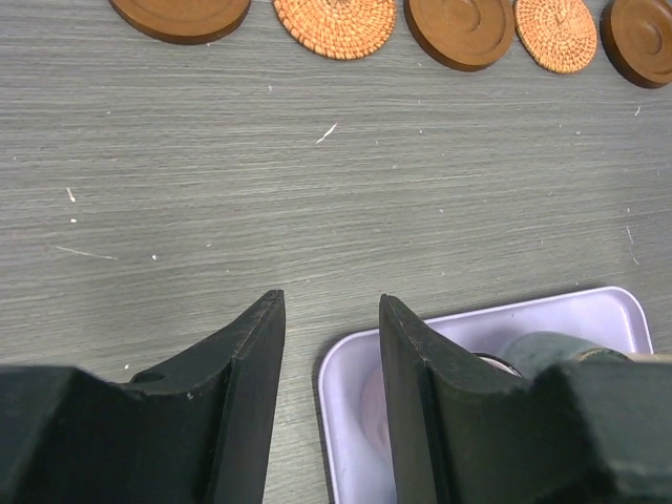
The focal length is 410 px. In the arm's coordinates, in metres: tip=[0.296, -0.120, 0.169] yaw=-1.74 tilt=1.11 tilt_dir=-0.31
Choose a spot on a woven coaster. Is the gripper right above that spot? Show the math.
Woven coaster: pixel (557, 28)
Where the gripper would land: (272, 320)
Offset right in the image ~ 0.267 m
Offset up in the image ~ 0.292 m
Image right, in the arm's axes = (cos(yaw), sin(yaw)) = (cos(-1.74), sin(-1.74)) = (-0.168, -0.986)
Image up, in the arm's axes = (-sin(yaw), cos(yaw)) = (0.986, -0.168)
Move = offset right * image right + offset up * image up = 0.267 * (-0.168, -0.986) + 0.292 * (0.986, -0.168) = (0.243, -0.312) m
New position = tip + move = (0.296, -0.120) + (0.243, -0.312) = (0.539, -0.432) m
Length of the move = sqrt(0.243**2 + (-0.312)**2) = 0.395 m
Lined up (within 0.02 m)? 0.395 >= 0.02, so no
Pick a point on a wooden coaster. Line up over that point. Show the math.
Wooden coaster: pixel (465, 34)
Where the gripper would land: (272, 320)
Offset right in the image ~ 0.161 m
Offset up in the image ~ 0.259 m
Image right, in the arm's axes = (cos(yaw), sin(yaw)) = (cos(-1.74), sin(-1.74)) = (-0.168, -0.986)
Image up, in the arm's axes = (-sin(yaw), cos(yaw)) = (0.986, -0.168)
Move = offset right * image right + offset up * image up = 0.161 * (-0.168, -0.986) + 0.259 * (0.986, -0.168) = (0.228, -0.202) m
New position = tip + move = (0.296, -0.120) + (0.228, -0.202) = (0.524, -0.322) m
Length of the move = sqrt(0.228**2 + (-0.202)**2) = 0.305 m
Lined up before moving (within 0.02 m)? 0.305 >= 0.02, so no
